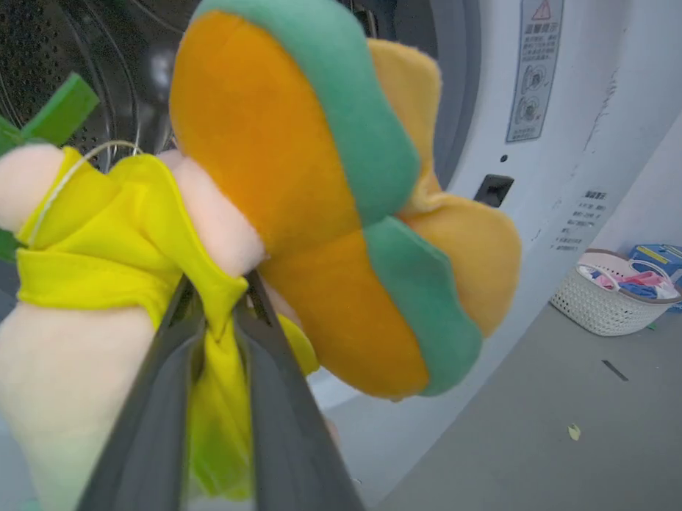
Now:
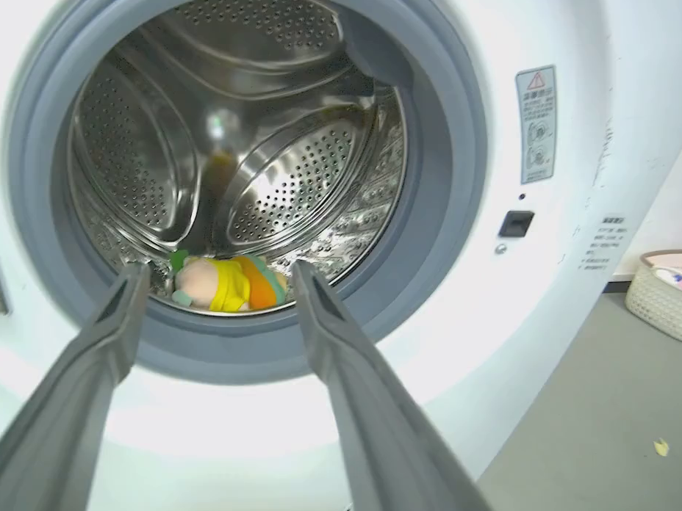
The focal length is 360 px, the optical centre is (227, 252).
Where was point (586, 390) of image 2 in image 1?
[512, 377]
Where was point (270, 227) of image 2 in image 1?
hidden
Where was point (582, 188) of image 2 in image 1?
[570, 153]
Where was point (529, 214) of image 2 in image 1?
[508, 181]
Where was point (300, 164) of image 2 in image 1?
hidden
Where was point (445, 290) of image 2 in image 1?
hidden
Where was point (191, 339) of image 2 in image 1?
hidden
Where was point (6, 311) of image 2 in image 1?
out of view
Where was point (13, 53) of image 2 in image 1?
out of view
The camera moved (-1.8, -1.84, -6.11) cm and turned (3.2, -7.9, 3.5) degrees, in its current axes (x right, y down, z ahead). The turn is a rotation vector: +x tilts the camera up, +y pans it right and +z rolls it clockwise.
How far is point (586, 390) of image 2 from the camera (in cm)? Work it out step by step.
Same point in image 1: (512, 377)
Lens distortion: too large to triangulate
Estimated depth ≈ 70.4 cm
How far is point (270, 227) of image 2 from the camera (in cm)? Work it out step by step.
Same point in image 1: hidden, so can't triangulate
Estimated depth ≈ 69.0 cm
